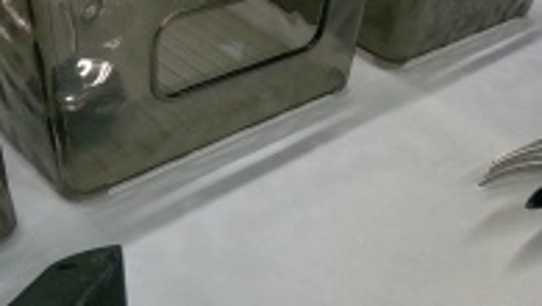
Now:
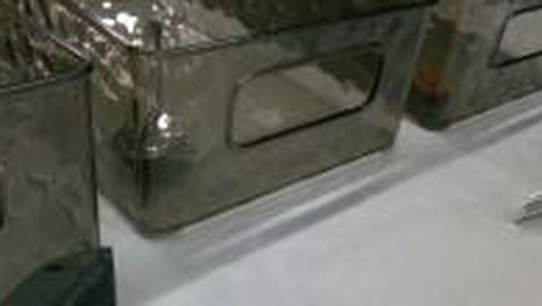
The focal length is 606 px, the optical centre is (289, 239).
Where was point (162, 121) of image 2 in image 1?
[79, 67]
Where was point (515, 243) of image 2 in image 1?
[474, 195]
